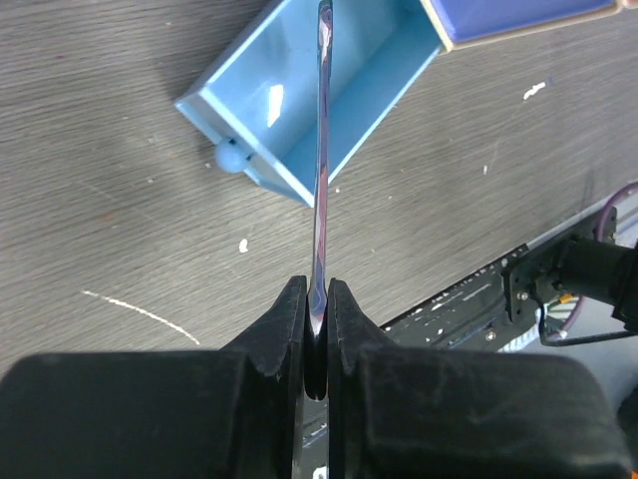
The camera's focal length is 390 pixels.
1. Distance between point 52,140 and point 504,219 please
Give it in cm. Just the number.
37.6
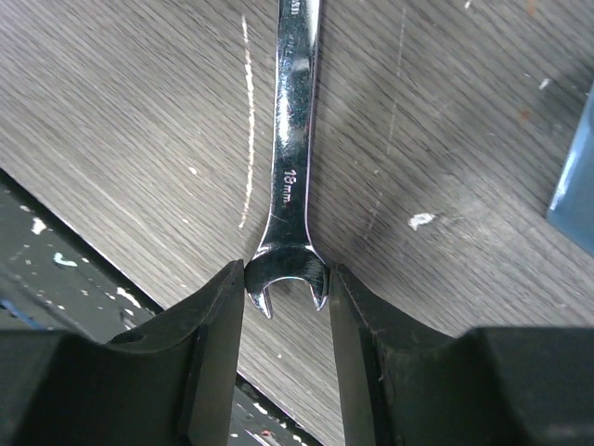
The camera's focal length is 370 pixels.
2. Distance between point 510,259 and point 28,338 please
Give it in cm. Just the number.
14.5
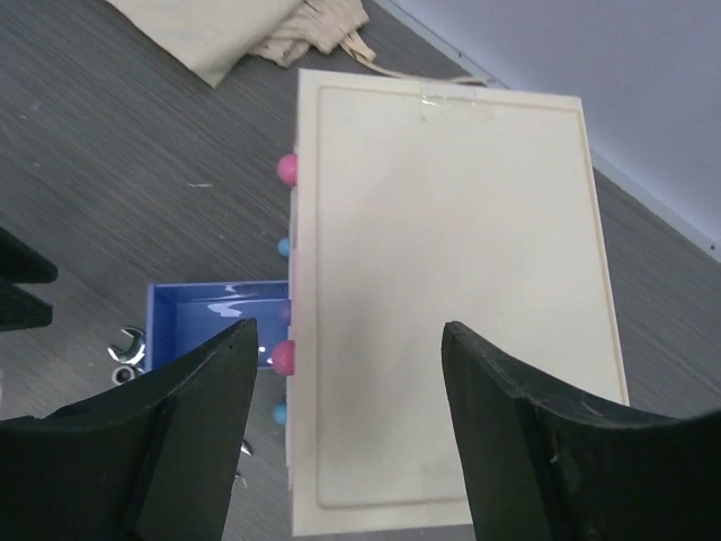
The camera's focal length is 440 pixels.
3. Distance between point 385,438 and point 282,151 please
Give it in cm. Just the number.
36.7
